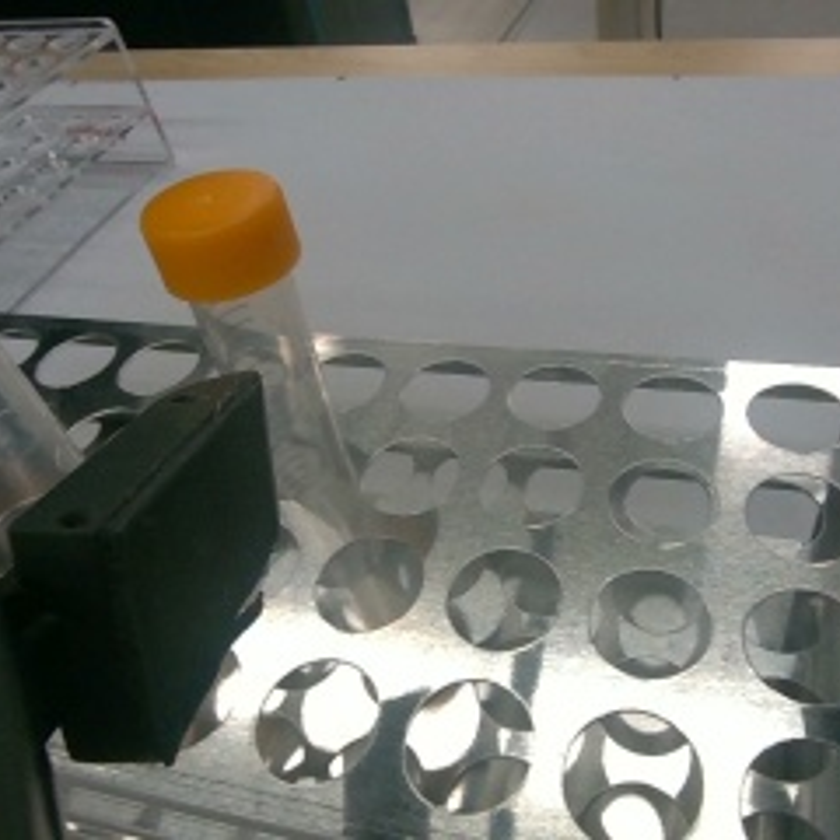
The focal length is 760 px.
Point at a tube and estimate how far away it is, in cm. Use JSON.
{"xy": [218, 229], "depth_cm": 10.8}
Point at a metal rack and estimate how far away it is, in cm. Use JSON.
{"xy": [561, 593], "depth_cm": 12.2}
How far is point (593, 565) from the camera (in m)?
0.125
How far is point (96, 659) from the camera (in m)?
0.067
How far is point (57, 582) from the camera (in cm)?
6.5
